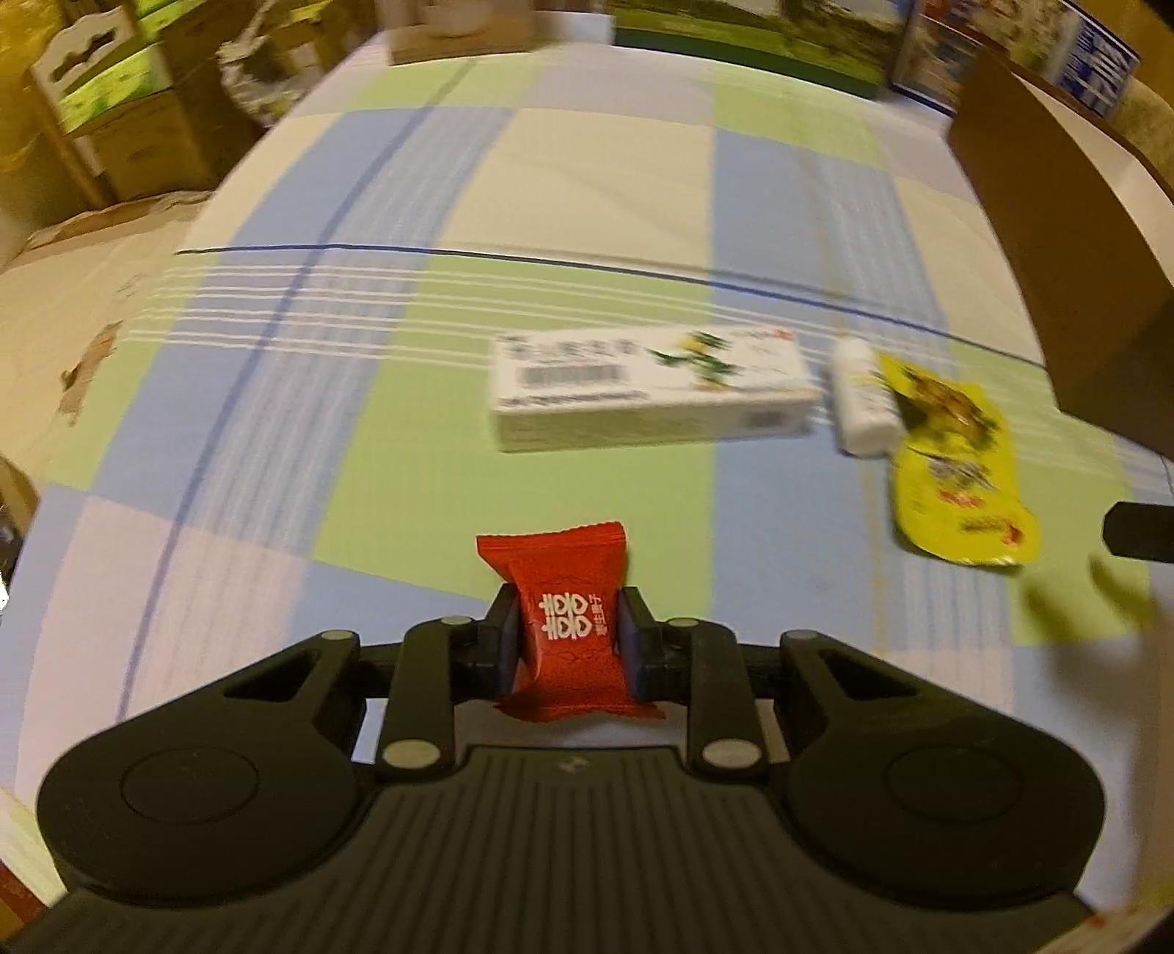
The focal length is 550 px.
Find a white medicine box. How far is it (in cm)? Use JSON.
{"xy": [646, 389], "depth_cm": 19.8}
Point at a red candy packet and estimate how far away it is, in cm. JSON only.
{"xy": [564, 587], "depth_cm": 14.3}
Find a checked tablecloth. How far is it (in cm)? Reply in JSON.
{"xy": [367, 411], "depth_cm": 22.3}
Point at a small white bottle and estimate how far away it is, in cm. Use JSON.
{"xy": [862, 400], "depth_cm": 20.2}
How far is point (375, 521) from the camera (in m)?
0.20
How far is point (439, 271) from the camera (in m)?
0.26
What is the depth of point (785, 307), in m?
0.26
